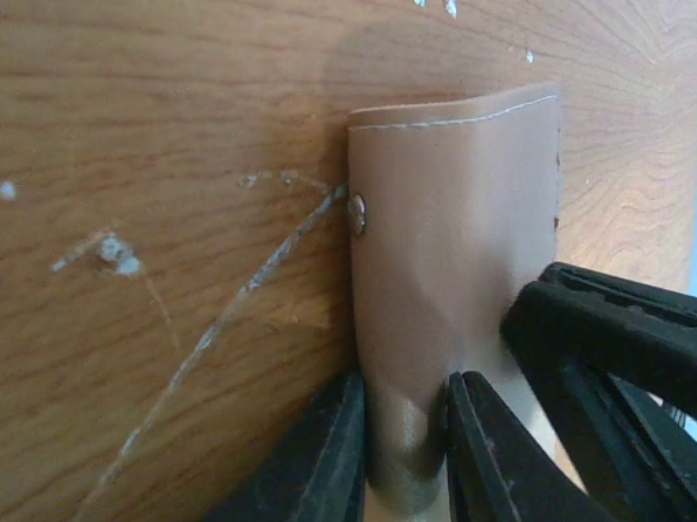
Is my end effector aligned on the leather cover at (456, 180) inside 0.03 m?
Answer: no
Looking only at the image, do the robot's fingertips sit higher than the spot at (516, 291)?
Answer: No.
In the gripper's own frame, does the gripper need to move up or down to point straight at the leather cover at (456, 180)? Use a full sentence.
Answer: In the gripper's own frame, pointing straight at the leather cover at (456, 180) requires the gripper to move up.
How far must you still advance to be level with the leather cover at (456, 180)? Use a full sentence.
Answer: Moving straight along its axis, the tool tip reaches the level of the leather cover at (456, 180) after 0.8 cm.
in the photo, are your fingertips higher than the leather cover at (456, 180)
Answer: No.
